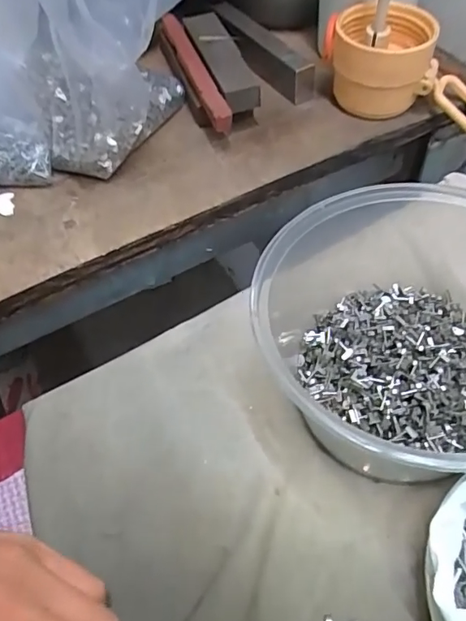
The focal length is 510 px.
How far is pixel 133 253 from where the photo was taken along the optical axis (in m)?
0.308

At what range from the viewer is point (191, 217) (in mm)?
309

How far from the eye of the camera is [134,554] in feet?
0.712

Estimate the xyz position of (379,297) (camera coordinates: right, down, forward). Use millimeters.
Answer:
(79, -7, 271)

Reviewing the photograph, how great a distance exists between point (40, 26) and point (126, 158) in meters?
0.083

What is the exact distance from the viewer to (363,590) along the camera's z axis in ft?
0.650

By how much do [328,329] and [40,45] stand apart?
24.5cm

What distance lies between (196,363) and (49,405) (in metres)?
0.081

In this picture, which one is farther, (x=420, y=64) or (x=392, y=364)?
(x=420, y=64)

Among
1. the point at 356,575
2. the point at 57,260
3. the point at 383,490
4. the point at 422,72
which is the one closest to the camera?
the point at 356,575

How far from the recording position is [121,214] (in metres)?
0.317

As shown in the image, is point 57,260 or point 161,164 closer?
point 57,260

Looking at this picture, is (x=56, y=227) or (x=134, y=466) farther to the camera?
(x=56, y=227)

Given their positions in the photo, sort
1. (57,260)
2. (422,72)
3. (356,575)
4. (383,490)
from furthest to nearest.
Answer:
(422,72)
(57,260)
(383,490)
(356,575)

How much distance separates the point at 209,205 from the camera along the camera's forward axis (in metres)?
0.311

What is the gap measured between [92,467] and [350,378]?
13.3 cm

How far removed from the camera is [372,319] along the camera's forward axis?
0.259m

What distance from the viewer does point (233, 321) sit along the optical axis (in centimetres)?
29.3

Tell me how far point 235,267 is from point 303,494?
0.212m

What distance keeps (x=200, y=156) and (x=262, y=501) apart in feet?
0.747

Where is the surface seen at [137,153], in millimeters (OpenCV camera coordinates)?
(-63, -105, 351)

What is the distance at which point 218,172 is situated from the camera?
329 millimetres

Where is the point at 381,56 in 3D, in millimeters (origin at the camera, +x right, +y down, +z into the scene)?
(90, -153, 314)
